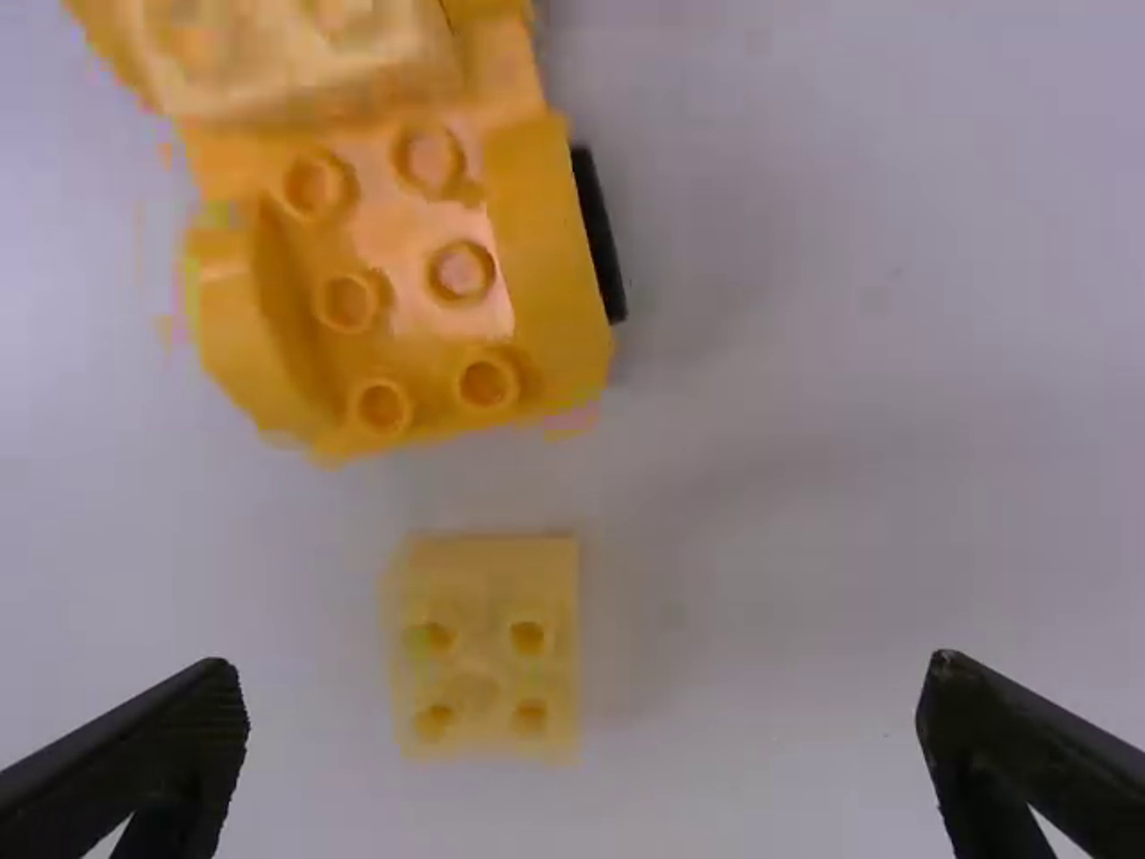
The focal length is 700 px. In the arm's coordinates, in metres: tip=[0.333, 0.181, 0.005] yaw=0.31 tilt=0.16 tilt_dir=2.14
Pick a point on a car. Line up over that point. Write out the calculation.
Car: at (403, 305)
Going straight down, the gripper lands at: (586, 591)
Offset right in the image ≈ -0.026 m
Offset up in the image ≈ 0.049 m
Image right, in the arm's axes = (cos(yaw), sin(yaw)) = (cos(0.31), sin(0.31)) = (0.952, 0.305)
Image up, in the arm's axes = (-sin(yaw), cos(yaw)) = (-0.305, 0.952)
Move = offset right * image right + offset up * image up = -0.026 * (0.952, 0.305) + 0.049 * (-0.305, 0.952) = (-0.040, 0.039) m
Target = tip + move = (0.333, 0.181) + (-0.040, 0.039) = (0.293, 0.220) m
Distance to move = sqrt((-0.040)^2 + 0.039^2) = 0.056 m
Lined up before moving (within 0.02 m)? 0.056 >= 0.02, so no
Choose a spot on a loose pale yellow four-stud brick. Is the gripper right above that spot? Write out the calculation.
Loose pale yellow four-stud brick: at (485, 646)
Going straight down, the gripper lands at: (586, 591)
Offset right in the image ≈ -0.018 m
Offset up in the image ≈ -0.009 m
Image right, in the arm's axes = (cos(yaw), sin(yaw)) = (cos(0.31), sin(0.31)) = (0.952, 0.305)
Image up, in the arm's axes = (-sin(yaw), cos(yaw)) = (-0.305, 0.952)
Move = offset right * image right + offset up * image up = -0.018 * (0.952, 0.305) + (-0.009) * (-0.305, 0.952) = (-0.014, -0.014) m
Target = tip + move = (0.333, 0.181) + (-0.014, -0.014) = (0.319, 0.167) m
Distance to move = sqrt((-0.014)^2 + (-0.014)^2) = 0.01980 m
Lined up (within 0.02 m)? 0.01980 < 0.02, so yes
